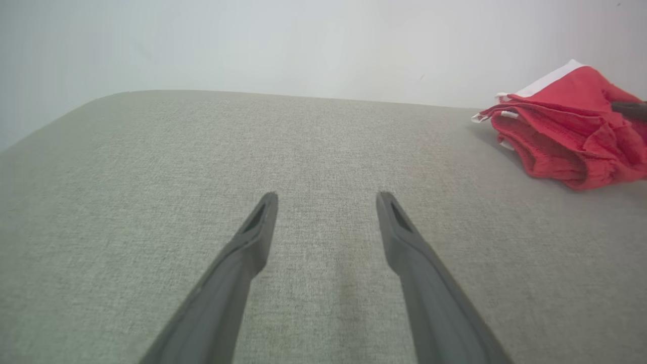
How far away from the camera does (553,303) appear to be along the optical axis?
15.3cm

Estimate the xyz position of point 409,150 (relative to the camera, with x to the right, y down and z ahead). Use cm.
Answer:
(9.2, -4.5, 26.2)

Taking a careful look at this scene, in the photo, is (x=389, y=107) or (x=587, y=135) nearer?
(x=587, y=135)

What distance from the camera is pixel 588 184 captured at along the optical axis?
0.716 feet

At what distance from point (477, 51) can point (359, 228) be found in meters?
0.577

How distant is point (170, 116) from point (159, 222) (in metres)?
0.182

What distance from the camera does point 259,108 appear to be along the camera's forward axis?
0.324 metres

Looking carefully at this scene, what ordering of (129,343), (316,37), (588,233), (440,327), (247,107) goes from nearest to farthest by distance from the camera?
(440,327) < (129,343) < (588,233) < (247,107) < (316,37)

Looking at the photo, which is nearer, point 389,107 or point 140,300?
point 140,300

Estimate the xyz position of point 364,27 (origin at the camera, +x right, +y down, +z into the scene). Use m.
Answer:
(0.083, -0.339, 0.491)

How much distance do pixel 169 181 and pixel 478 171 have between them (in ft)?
0.958

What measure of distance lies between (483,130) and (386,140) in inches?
6.15

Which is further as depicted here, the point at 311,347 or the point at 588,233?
the point at 588,233

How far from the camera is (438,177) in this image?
23.3 centimetres

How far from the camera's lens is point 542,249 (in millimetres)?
181

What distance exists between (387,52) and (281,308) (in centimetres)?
55.6

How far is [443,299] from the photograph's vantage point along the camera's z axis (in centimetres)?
6.3

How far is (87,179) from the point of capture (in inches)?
7.97

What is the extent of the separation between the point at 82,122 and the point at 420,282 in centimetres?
40.9

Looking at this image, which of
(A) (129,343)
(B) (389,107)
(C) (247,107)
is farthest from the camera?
(B) (389,107)

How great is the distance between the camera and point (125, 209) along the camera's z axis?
18.1 cm

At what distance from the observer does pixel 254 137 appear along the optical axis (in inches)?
10.29

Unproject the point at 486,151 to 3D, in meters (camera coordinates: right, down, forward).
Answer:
(0.187, -0.048, 0.278)
